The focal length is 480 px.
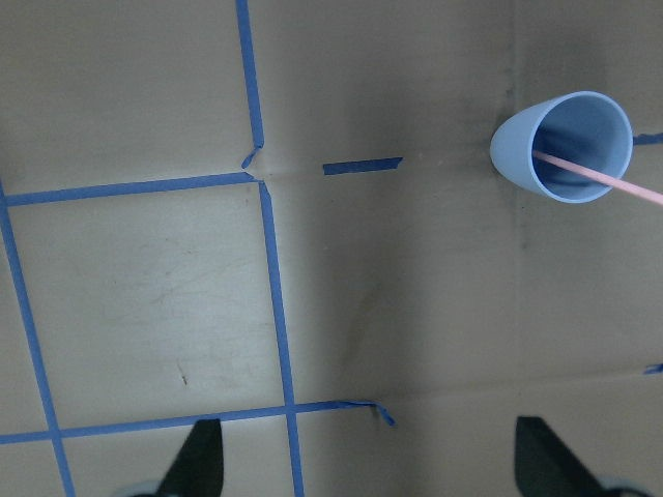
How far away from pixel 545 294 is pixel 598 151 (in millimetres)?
159

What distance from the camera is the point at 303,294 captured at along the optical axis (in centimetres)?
46.6

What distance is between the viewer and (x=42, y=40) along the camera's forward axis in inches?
16.01

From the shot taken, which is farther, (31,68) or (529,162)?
(31,68)

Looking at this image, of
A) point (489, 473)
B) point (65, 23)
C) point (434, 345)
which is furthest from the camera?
point (489, 473)

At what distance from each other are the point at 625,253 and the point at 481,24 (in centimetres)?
26.2

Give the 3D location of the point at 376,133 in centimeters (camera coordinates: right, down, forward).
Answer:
(3.7, -10.5, 43.7)

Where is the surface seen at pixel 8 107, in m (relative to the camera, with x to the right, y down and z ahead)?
(-0.286, -0.123, 0.417)

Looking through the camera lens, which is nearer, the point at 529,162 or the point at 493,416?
the point at 529,162

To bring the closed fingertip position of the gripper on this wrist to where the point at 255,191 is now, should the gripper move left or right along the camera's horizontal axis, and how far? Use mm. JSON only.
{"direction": "left", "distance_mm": 86}

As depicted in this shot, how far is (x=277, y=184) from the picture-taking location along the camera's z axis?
0.443 metres

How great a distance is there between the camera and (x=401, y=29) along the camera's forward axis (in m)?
0.419

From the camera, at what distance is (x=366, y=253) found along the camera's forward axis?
1.511 feet

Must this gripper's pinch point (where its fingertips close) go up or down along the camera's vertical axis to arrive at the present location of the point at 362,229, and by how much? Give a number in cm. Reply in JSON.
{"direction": "up", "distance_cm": 7.6}

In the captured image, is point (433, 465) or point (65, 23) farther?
point (433, 465)

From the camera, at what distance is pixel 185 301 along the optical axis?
0.463 m

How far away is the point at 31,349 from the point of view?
466mm

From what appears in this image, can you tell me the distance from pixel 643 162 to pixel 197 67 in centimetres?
42.2

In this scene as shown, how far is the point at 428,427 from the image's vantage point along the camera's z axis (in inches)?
19.86

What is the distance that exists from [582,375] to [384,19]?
15.93 inches

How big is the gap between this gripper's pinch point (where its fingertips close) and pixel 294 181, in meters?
0.311

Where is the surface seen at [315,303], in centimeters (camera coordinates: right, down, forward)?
(-2.0, 5.5, 46.9)

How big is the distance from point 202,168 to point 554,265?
0.351m

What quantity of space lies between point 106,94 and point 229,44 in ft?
0.384

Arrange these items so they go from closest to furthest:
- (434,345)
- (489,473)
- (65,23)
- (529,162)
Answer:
1. (529,162)
2. (65,23)
3. (434,345)
4. (489,473)

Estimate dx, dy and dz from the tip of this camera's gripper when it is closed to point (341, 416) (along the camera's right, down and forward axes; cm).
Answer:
(-0.6, 11.7, 33.7)

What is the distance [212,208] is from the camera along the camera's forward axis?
0.445 m
